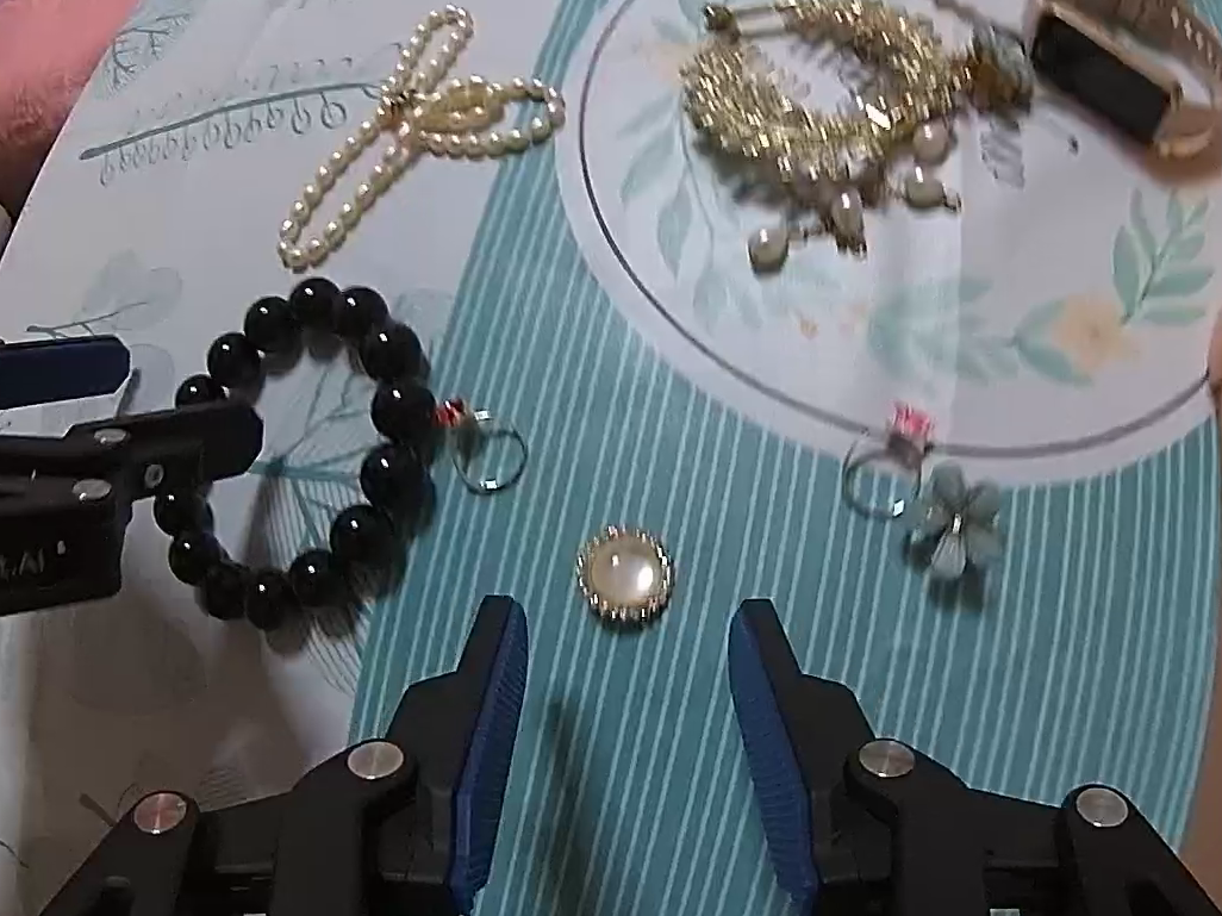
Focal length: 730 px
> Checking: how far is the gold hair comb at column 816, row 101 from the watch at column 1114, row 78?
Roughly 8 cm.
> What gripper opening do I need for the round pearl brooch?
Roughly 2 cm.
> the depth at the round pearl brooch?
Roughly 15 cm.
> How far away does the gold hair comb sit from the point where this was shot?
Roughly 17 cm.
